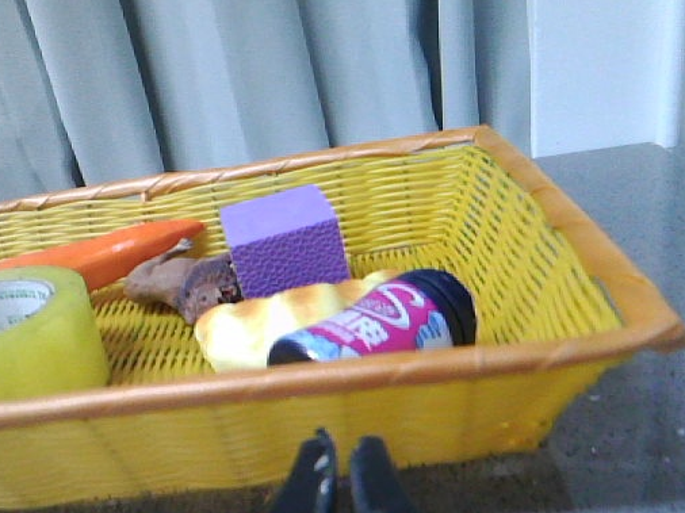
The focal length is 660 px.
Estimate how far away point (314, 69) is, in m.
0.62
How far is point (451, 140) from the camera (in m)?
0.43
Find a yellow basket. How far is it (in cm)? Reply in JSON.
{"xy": [454, 201], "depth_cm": 42.6}
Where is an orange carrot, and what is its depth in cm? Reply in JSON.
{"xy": [107, 257], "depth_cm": 42.0}
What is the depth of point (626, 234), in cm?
43.6
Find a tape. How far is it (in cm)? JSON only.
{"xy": [8, 333], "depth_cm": 29.2}
